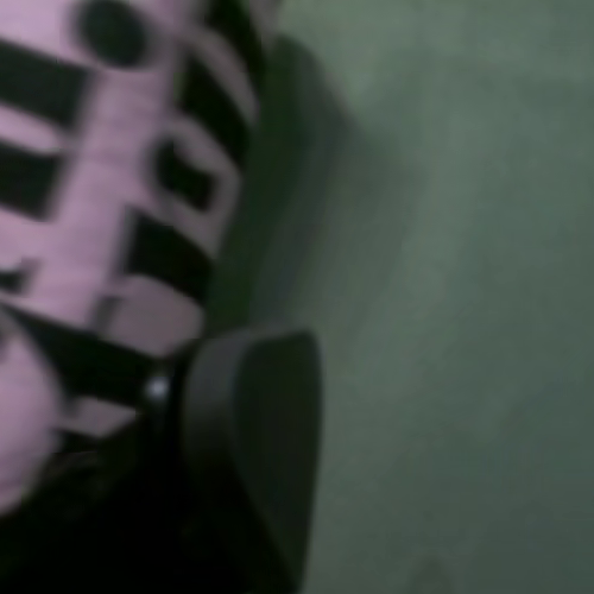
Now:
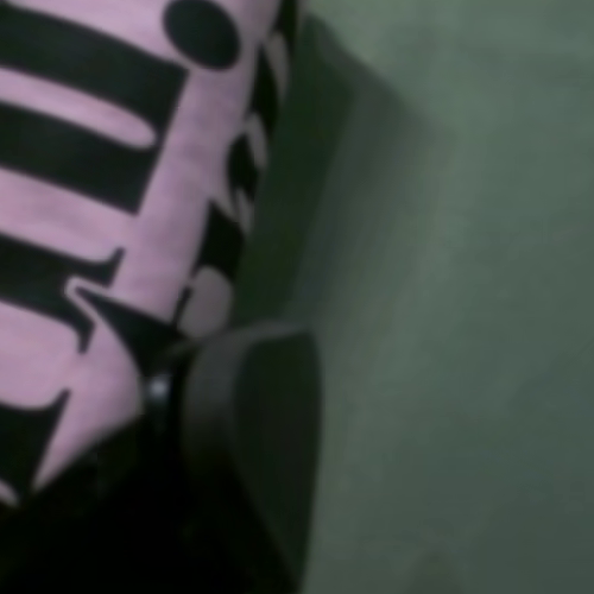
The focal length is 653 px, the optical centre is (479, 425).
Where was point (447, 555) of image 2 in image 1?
[440, 570]
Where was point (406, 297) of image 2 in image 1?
[401, 316]
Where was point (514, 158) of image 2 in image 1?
[508, 179]
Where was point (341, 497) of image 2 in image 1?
[336, 512]
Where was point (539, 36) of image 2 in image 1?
[533, 59]
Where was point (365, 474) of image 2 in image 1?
[359, 490]
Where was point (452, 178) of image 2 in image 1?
[446, 199]
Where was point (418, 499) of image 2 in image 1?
[412, 515]
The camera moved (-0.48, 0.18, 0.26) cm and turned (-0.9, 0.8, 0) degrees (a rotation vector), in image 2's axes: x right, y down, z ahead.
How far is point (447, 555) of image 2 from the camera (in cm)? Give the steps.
Same point in image 1: (440, 570)
Lens distortion: small
Without the rotation = (440, 570) rotated by (0.9, -0.8, 0) degrees = (431, 559)
Parallax in x = 431 - 447 = -16 px
Pixels from centre = 431 - 479 = -48 px
Depth = (focal length * move right - pixels from centre * move ahead) / parallax = (653 * (-0.48) - (-48) * 0.26) / (-16) = (-313.44 - (-12.48)) / (-16) = -300.96 / (-16) = 18.8 cm
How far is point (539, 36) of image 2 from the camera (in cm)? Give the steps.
Same point in image 1: (533, 59)
Lens distortion: small
Without the rotation = (533, 59) rotated by (0.9, -0.8, 0) degrees = (524, 46)
Parallax in x = 524 - 539 = -15 px
Pixels from centre = 524 - 479 = 45 px
Depth = (focal length * move right - pixels from centre * move ahead) / parallax = (653 * (-0.48) - 45 * 0.26) / (-15) = (-313.44 - 11.7) / (-15) = -325.14 / (-15) = 21.7 cm
